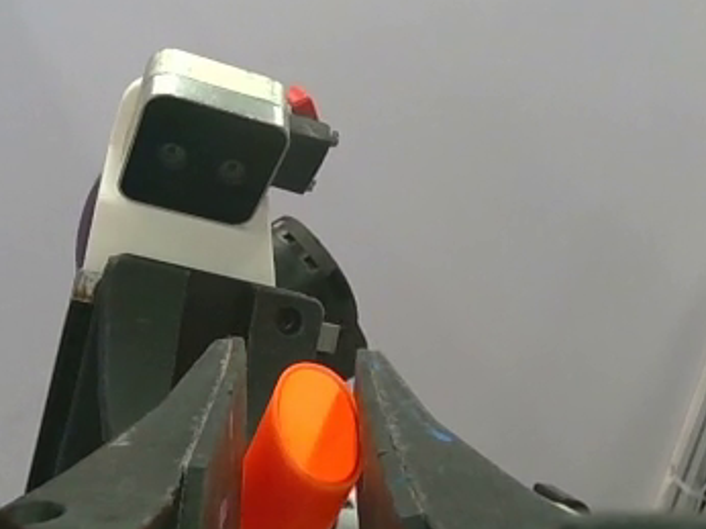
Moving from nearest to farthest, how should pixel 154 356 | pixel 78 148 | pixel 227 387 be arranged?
pixel 227 387 → pixel 154 356 → pixel 78 148

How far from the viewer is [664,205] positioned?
0.699m

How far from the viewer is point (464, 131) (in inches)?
26.75

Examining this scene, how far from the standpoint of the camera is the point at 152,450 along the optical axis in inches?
3.66

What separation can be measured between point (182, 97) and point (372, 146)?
462mm

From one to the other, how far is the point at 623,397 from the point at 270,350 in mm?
551

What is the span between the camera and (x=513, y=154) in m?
0.684

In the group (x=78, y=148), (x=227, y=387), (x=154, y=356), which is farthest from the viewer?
(x=78, y=148)

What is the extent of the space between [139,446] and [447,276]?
0.595m

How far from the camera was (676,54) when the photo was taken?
0.699 metres

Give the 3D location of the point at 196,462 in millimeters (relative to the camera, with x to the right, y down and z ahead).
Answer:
(-17, 22, 88)

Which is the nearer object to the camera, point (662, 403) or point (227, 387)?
point (227, 387)

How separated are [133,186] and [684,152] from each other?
58.9 cm

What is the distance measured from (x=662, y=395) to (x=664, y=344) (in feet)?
0.143

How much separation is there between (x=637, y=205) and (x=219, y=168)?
0.547 m

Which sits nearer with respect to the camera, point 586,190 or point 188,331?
point 188,331

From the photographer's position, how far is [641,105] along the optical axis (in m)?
0.696

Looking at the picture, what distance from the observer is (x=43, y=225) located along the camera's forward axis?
2.180 feet

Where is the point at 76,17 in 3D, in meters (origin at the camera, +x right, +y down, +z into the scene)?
(-0.230, -0.206, 0.653)

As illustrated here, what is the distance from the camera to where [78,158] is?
66.1 centimetres

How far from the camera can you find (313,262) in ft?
1.027

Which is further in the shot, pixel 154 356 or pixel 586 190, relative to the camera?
pixel 586 190

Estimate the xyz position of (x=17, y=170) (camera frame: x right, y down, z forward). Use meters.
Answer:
(-0.284, -0.079, 0.661)
